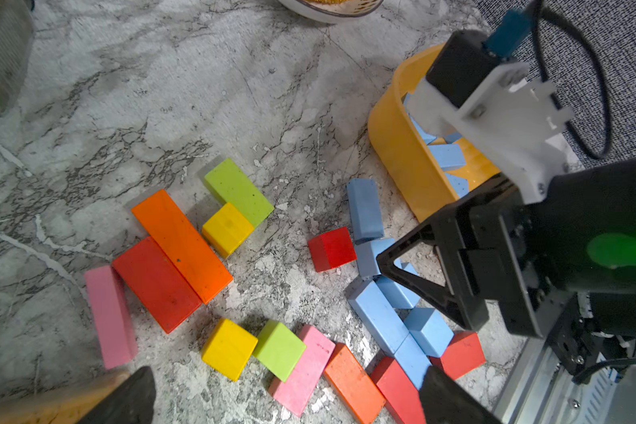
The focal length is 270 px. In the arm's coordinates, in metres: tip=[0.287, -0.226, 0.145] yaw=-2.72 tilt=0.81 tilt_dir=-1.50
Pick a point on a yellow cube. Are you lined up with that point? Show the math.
Yellow cube: pixel (230, 344)
Going straight down, the gripper lands at: (232, 344)
Error right in the picture ~ -0.001 m
Error up in the picture ~ 0.000 m
Picture right, in the arm's axes = (cos(yaw), sin(yaw)) = (cos(-2.72), sin(-2.72)) = (-0.912, -0.409)
Picture up, in the arm's axes = (-sin(yaw), cos(yaw)) = (0.409, -0.912)
Move = error right * picture right + error up * picture up = -0.001 * (-0.912, -0.409) + 0.000 * (0.409, -0.912) = (0.001, 0.000) m
New position = tip + move = (0.287, -0.226) + (0.001, 0.000) = (0.288, -0.226) m
Distance to move = sqrt(0.001**2 + 0.000**2) = 0.001 m
Lined up (within 0.02 m)? 0.001 < 0.02, so yes
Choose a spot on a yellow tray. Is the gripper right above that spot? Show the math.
Yellow tray: pixel (423, 185)
Going straight down, the gripper lands at: (232, 344)
Error right in the picture ~ 0.184 m
Error up in the picture ~ 0.134 m
Picture right, in the arm's axes = (cos(yaw), sin(yaw)) = (cos(-2.72), sin(-2.72)) = (-0.912, -0.409)
Picture up, in the arm's axes = (-sin(yaw), cos(yaw)) = (0.409, -0.912)
Move = error right * picture right + error up * picture up = 0.184 * (-0.912, -0.409) + 0.134 * (0.409, -0.912) = (-0.113, -0.197) m
New position = tip + move = (0.287, -0.226) + (-0.113, -0.197) = (0.174, -0.423) m
Distance to move = sqrt((-0.113)**2 + (-0.197)**2) = 0.227 m
Lined up (within 0.02 m)? 0.227 >= 0.02, so no
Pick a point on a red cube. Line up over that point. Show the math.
Red cube: pixel (332, 248)
Going straight down, the gripper lands at: (232, 344)
Error right in the picture ~ 0.081 m
Error up in the picture ~ 0.068 m
Picture right, in the arm's axes = (cos(yaw), sin(yaw)) = (cos(-2.72), sin(-2.72)) = (-0.912, -0.409)
Picture up, in the arm's axes = (-sin(yaw), cos(yaw)) = (0.409, -0.912)
Move = error right * picture right + error up * picture up = 0.081 * (-0.912, -0.409) + 0.068 * (0.409, -0.912) = (-0.046, -0.095) m
New position = tip + move = (0.287, -0.226) + (-0.046, -0.095) = (0.241, -0.321) m
Distance to move = sqrt((-0.046)**2 + (-0.095)**2) = 0.106 m
Lined up to begin with (within 0.02 m)? 0.106 >= 0.02, so no
